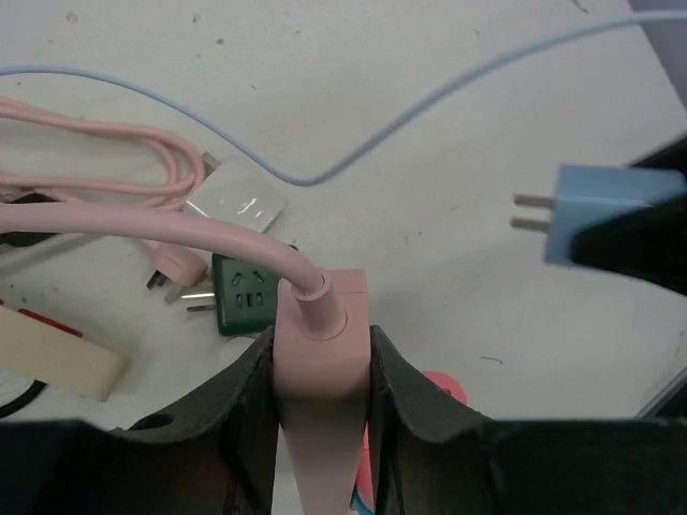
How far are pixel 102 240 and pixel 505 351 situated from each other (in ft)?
1.138

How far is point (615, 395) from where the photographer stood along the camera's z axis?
0.421m

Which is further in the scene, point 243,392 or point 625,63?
point 625,63

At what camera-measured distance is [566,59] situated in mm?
488

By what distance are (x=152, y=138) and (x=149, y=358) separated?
16.1 centimetres

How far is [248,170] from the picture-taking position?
12.29 inches

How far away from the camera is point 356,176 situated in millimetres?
370

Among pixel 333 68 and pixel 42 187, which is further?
pixel 333 68

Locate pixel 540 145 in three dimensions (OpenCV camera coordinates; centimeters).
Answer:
(20.5, -12.5, 44.9)

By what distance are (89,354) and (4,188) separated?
13.7cm

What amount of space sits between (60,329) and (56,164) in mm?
131

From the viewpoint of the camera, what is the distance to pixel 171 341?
0.977 feet

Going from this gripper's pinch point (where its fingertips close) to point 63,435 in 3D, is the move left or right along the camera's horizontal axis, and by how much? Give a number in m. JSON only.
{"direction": "left", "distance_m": 0.016}

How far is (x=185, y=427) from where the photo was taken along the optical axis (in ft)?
0.226

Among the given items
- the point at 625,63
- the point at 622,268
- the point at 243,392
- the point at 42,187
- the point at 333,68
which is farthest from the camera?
the point at 625,63

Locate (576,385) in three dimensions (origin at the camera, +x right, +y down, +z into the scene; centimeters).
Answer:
(22.2, 12.2, 40.7)

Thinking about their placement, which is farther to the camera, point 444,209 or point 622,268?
point 444,209

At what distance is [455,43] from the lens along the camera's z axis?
43.6 centimetres

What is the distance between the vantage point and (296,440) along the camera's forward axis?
13.4 cm

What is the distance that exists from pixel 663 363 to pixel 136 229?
21.35 inches

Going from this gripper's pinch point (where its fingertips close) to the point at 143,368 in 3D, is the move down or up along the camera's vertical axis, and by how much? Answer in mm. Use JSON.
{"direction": "down", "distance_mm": 50}

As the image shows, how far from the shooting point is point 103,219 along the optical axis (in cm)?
8.8

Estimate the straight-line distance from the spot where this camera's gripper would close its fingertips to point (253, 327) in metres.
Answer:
0.130

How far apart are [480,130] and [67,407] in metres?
0.422

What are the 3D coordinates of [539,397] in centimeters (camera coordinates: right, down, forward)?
(17.8, 12.8, 39.0)

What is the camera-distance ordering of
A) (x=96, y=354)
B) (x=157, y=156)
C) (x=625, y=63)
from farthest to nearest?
1. (x=625, y=63)
2. (x=157, y=156)
3. (x=96, y=354)

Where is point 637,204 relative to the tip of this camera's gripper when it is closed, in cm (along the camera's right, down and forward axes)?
(11.4, -4.5, 0.4)
